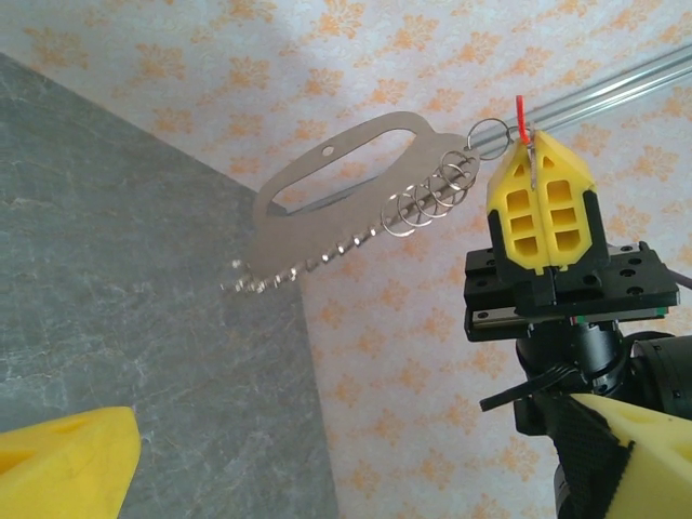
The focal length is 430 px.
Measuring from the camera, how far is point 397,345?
0.725 metres

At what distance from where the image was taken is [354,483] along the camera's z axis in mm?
705

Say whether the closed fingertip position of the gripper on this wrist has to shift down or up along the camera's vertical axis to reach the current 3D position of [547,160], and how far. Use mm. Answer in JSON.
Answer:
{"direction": "up", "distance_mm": 82}

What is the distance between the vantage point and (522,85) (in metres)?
0.610

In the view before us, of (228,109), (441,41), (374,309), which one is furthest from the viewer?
(374,309)

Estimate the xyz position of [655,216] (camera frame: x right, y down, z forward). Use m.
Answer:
(0.445, -0.062, 0.594)

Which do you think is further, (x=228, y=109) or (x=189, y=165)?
(x=189, y=165)

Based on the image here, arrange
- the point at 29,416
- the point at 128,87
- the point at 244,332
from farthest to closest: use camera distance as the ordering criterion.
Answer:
the point at 244,332
the point at 128,87
the point at 29,416

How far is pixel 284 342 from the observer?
677mm

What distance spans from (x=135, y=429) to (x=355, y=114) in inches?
22.55

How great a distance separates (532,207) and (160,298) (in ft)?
1.347

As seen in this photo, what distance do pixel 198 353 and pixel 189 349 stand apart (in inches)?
0.54

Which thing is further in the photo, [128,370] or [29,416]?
[128,370]

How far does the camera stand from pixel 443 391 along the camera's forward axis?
2.214ft

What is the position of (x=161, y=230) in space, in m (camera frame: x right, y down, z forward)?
(-0.217, -0.036, 0.514)

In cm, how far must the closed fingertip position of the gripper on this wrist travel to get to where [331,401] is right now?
69.8

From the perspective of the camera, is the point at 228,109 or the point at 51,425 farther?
the point at 228,109

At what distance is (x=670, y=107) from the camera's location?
0.613 meters

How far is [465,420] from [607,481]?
62.6 cm

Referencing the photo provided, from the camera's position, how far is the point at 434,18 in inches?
18.81

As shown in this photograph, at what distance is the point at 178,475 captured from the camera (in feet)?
1.407

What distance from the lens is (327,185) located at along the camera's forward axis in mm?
776

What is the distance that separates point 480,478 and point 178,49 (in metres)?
0.688

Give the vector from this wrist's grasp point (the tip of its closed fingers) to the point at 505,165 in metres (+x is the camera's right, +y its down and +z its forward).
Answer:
(0.082, -0.082, 0.119)

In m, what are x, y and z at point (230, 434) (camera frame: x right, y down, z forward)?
(-0.133, 0.209, 0.510)

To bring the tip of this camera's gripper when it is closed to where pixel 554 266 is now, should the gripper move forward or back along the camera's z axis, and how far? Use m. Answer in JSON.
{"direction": "forward", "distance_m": 0.119}

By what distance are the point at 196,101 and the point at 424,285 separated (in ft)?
1.477
